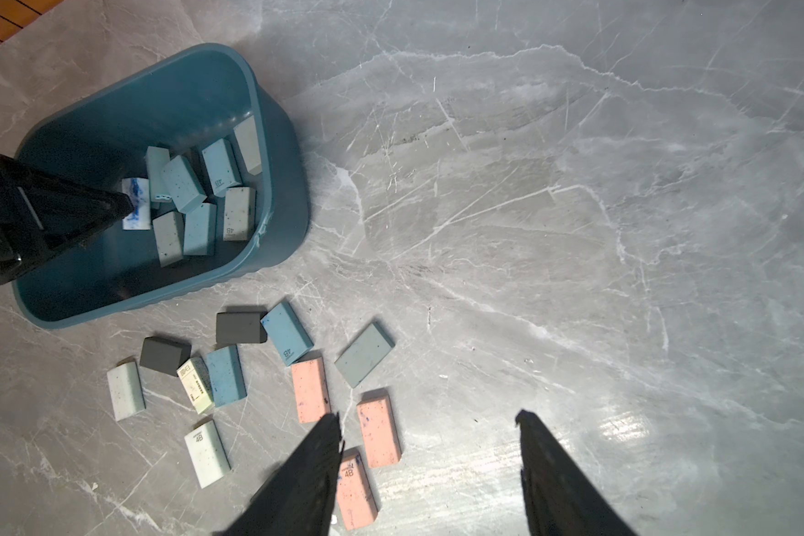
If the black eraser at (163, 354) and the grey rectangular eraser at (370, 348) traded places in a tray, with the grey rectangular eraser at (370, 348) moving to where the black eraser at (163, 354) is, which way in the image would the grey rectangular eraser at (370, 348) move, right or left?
left

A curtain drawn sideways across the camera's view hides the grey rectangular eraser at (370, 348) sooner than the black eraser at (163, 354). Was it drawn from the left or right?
right

